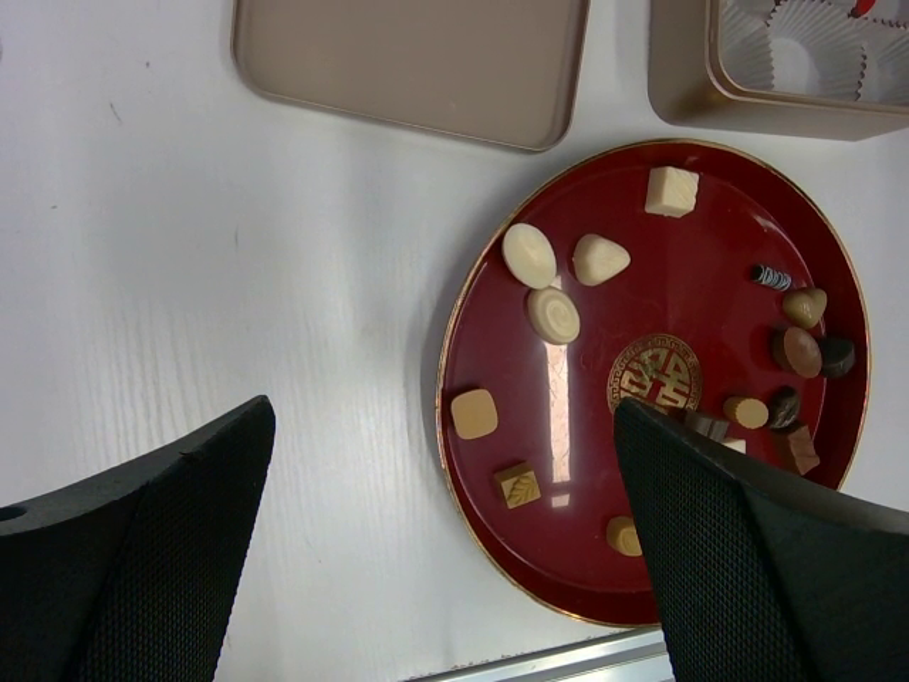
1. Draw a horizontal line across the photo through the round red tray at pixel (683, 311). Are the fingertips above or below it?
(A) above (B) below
(B) below
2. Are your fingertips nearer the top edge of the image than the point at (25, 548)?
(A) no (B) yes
(B) yes
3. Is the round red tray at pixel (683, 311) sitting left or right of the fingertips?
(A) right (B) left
(A) right
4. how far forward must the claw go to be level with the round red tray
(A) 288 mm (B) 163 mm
(B) 163 mm
